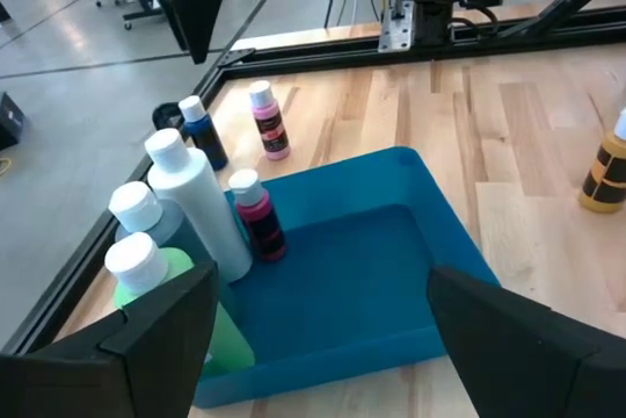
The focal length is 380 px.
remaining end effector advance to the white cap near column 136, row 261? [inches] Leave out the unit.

3

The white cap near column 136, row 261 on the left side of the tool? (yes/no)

Yes.

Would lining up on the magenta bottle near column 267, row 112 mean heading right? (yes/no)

No.

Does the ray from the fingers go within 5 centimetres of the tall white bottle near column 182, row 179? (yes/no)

No.

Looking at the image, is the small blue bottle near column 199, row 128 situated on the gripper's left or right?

left

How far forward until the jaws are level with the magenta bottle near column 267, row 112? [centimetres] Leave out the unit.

37

